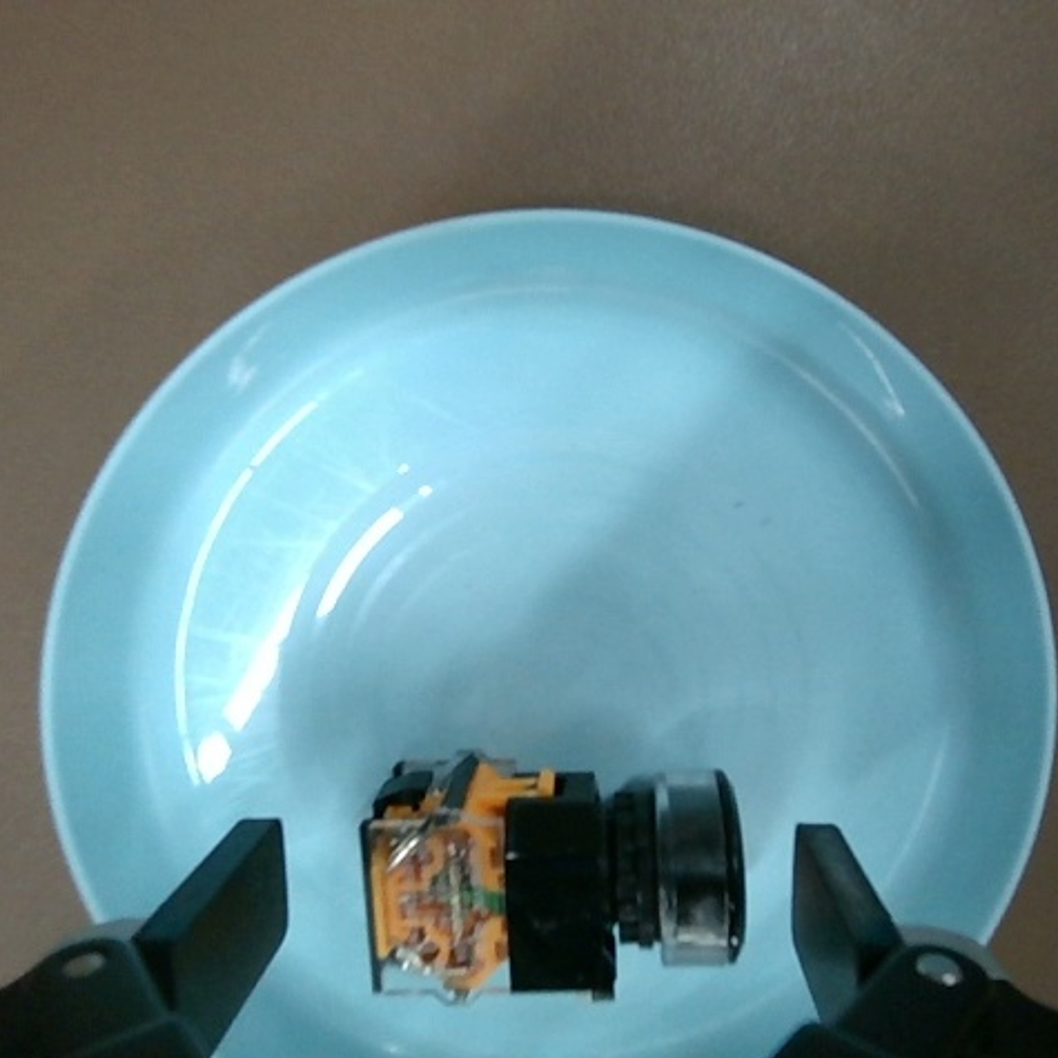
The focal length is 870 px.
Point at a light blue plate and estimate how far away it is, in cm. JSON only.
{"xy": [544, 446], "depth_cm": 16.6}
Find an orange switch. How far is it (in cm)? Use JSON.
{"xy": [477, 898], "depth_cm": 15.1}
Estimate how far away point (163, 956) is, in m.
0.114
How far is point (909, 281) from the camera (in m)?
0.170
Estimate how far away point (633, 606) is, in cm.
17.1
